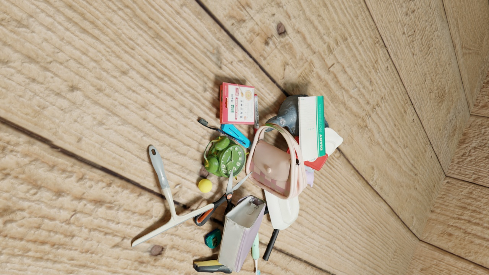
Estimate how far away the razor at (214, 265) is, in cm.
112.0
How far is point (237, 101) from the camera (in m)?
0.98
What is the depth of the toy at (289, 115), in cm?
119.8
